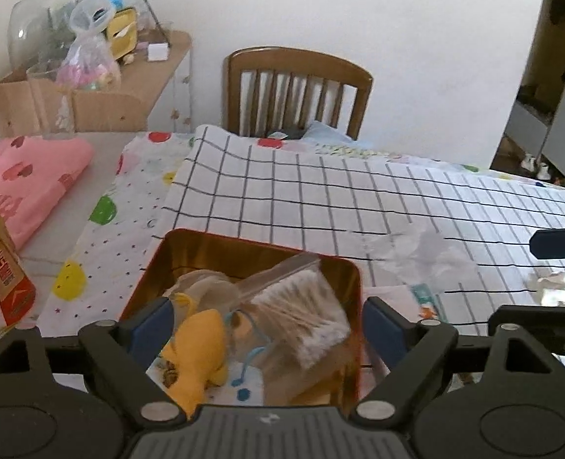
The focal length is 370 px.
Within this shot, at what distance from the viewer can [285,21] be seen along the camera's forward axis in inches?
40.44

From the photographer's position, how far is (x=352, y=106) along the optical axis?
112.7 cm

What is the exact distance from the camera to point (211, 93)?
116.8cm

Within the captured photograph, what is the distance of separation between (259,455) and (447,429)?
3.1cm

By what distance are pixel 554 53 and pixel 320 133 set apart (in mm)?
2613

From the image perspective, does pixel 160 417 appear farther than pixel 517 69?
No

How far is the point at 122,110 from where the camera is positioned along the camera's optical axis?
1.894 feet

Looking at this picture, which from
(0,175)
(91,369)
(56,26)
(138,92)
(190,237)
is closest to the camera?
(91,369)

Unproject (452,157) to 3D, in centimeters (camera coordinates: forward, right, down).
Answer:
(139.7, 70.7, -29.4)

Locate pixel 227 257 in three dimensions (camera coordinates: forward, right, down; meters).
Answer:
(0.346, -0.052, 0.026)

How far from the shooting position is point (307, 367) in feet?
0.857

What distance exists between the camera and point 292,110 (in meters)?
1.166

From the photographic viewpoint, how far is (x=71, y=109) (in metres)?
0.543

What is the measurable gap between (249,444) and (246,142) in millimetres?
551

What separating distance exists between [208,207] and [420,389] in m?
0.409

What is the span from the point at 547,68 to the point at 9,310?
11.308 ft

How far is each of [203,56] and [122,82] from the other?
0.457 meters

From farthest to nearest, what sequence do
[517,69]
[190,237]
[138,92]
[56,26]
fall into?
[517,69]
[138,92]
[56,26]
[190,237]

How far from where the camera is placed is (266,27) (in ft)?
3.405

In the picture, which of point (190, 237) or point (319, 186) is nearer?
point (190, 237)

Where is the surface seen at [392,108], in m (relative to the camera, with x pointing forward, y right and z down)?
(1.247, 0.404, -0.436)

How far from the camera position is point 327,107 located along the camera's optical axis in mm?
1149

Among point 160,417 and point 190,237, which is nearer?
point 160,417
